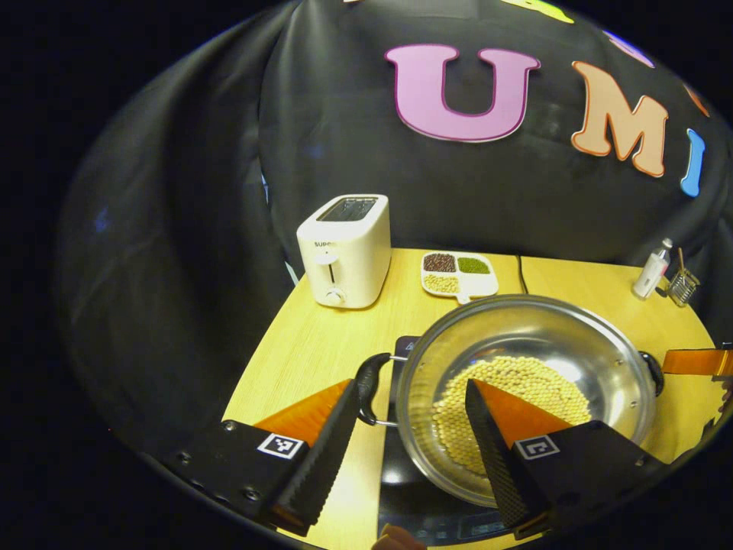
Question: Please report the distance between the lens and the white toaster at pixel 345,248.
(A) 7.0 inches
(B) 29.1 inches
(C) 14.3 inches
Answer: (C)

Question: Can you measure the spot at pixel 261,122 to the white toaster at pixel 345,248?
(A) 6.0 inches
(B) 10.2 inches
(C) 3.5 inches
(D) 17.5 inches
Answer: (D)

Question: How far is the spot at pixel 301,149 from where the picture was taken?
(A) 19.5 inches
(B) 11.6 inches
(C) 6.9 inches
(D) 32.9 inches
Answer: (A)

